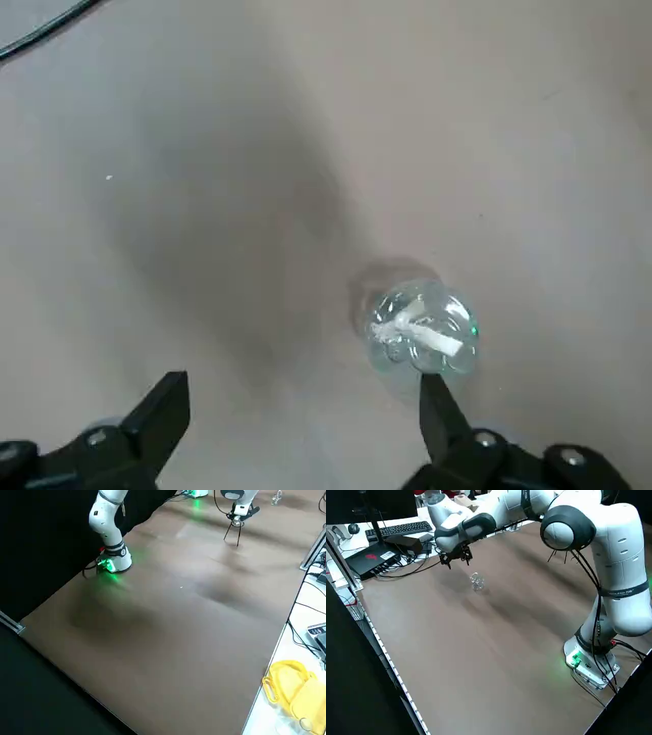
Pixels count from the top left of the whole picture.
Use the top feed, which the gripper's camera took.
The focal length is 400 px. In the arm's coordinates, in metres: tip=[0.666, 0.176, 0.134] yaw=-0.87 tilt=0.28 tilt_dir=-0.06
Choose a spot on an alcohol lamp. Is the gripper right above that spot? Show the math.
Alcohol lamp: pixel (420, 329)
Where the gripper would land: (284, 333)
Offset right in the picture ≈ 0.101 m
Offset up in the picture ≈ 0.002 m
Picture right, in the arm's axes = (cos(yaw), sin(yaw)) = (cos(-0.87), sin(-0.87)) = (0.645, -0.764)
Picture up, in the arm's axes = (-sin(yaw), cos(yaw)) = (0.764, 0.645)
Move = offset right × picture right + offset up × picture up = 0.101 × (0.645, -0.764) + 0.002 × (0.764, 0.645) = (0.067, -0.076) m
New position = tip + move = (0.666, 0.176) + (0.067, -0.076) = (0.733, 0.100) m
Length of the move = √(0.067² + (-0.076)²) = 0.101 m
Lined up (within 0.02 m)? 0.101 ≥ 0.02, so no
